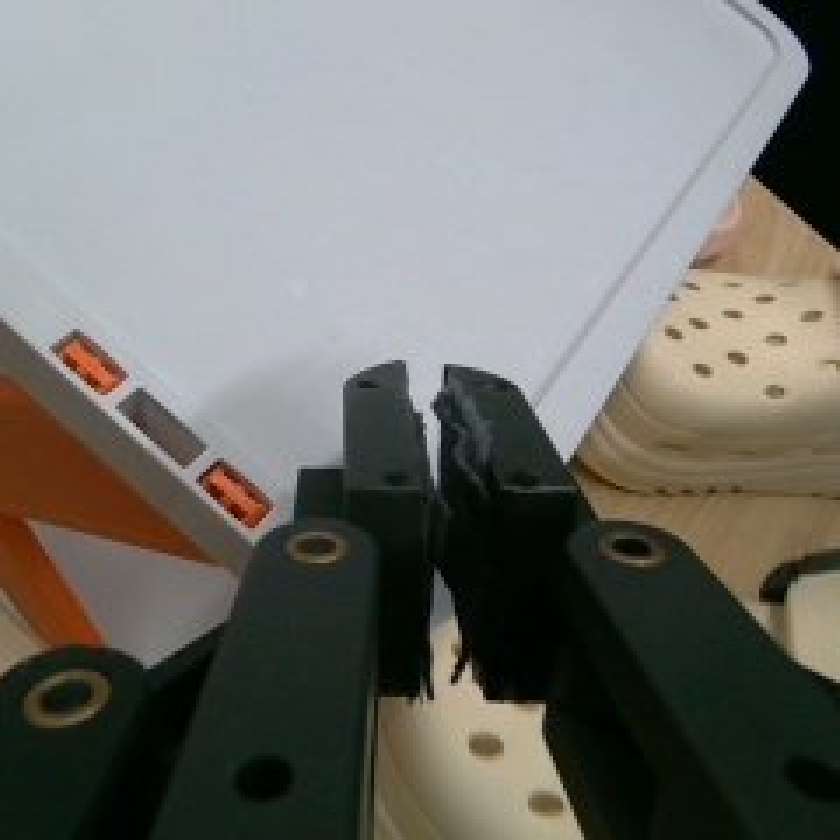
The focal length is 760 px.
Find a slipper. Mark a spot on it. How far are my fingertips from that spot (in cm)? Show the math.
Where the fingertips would meet: pixel (418, 433), depth ~ 11.2 cm
Slipper: pixel (799, 393), depth ~ 32.0 cm
Forward = object depth - fingertip depth = 32.0 - 11.2 = 20.8 cm
Right of the fingertips ~ 18.0 cm
Down from the fingertips ~ -1.3 cm
Straight-line distance = sqrt(forward**2 + right**2 + down**2) = sqrt(20.8**2 + 18.0**2 + (-1.3)**2) = 27.5 cm
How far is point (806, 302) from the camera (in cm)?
33.9
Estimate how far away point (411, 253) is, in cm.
13.3
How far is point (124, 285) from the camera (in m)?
0.110
